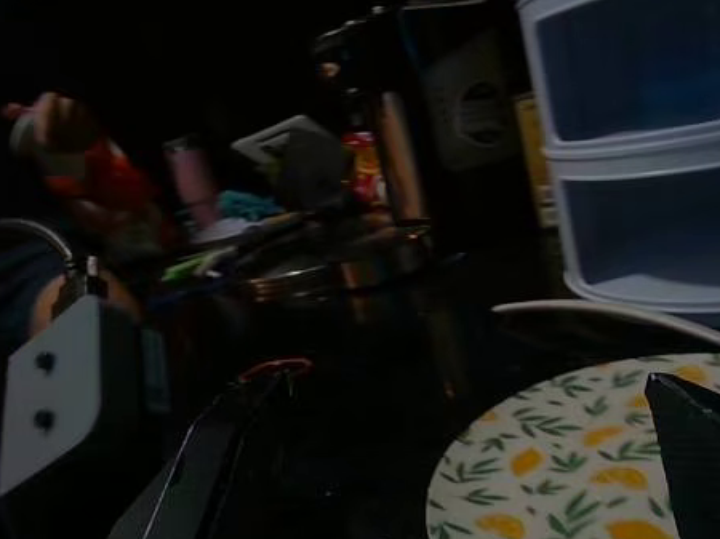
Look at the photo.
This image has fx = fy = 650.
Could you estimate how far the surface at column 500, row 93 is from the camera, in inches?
26.6 in
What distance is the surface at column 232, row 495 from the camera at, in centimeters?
7.8 cm
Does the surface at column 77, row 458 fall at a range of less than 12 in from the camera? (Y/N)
Y
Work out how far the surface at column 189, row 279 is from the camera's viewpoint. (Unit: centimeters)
89.2 cm
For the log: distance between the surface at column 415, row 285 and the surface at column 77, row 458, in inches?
19.1 in
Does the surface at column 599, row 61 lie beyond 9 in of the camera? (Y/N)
Y
